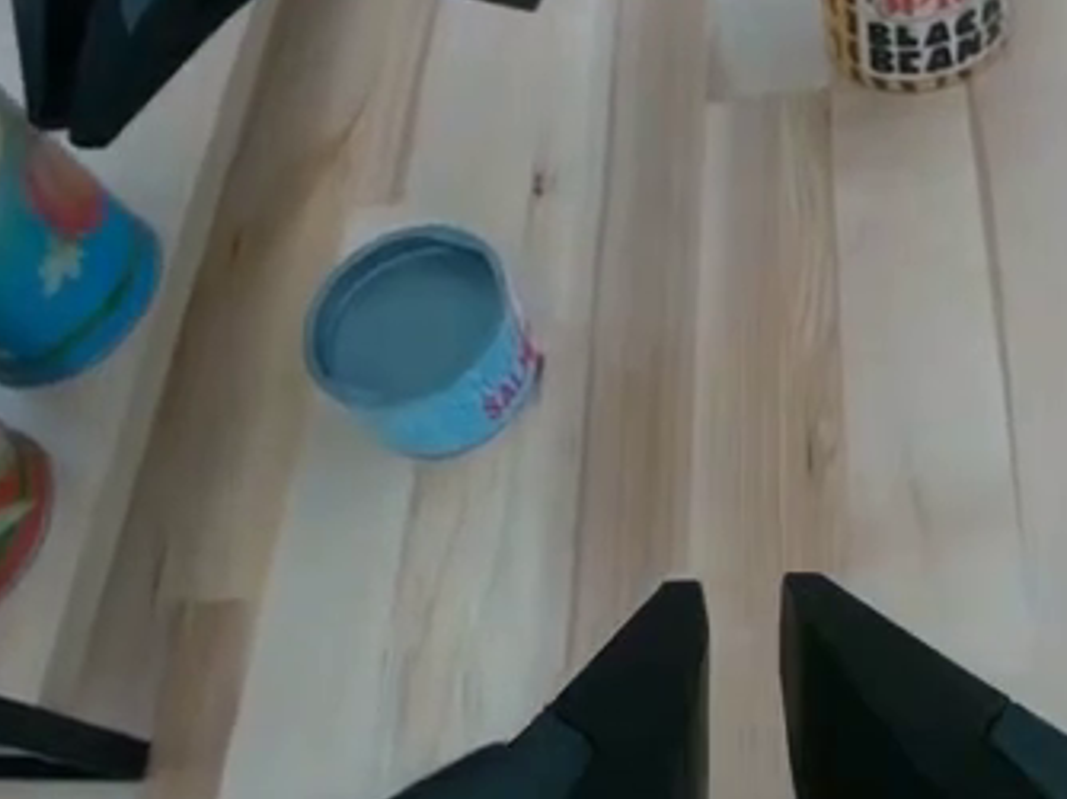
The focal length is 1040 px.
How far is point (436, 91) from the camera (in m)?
0.402
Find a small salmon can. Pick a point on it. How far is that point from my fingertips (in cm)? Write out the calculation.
Where the fingertips would meet: pixel (738, 623), depth ≈ 11.0 cm
Small salmon can: pixel (423, 356), depth ≈ 31.3 cm
Forward = object depth − fingertip depth = 31.3 − 11.0 = 20.3 cm
Right of the fingertips ≈ -7.6 cm
Down from the fingertips ≈ -4.5 cm
Total distance = √(forward² + right² + down²) = √(20.3² + (-7.6)² + (-4.5)²) = 22.1 cm
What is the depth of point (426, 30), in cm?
42.1
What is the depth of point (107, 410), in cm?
30.3
